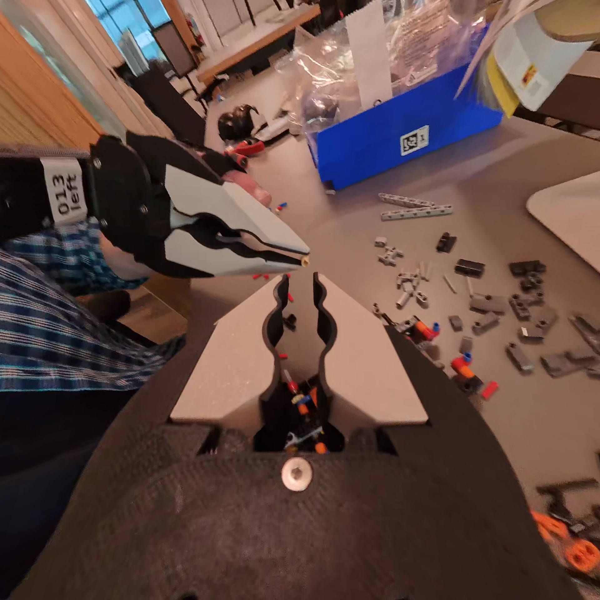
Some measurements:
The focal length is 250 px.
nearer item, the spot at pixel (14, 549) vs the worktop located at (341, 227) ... the spot at pixel (14, 549)
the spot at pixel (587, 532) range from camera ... 0.143 meters
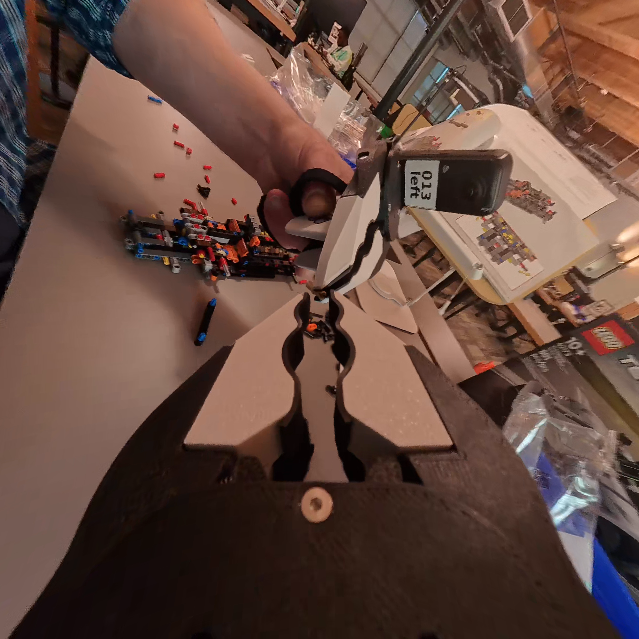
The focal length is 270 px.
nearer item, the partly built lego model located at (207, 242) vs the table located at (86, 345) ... the table
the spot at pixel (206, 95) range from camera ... 0.238 meters
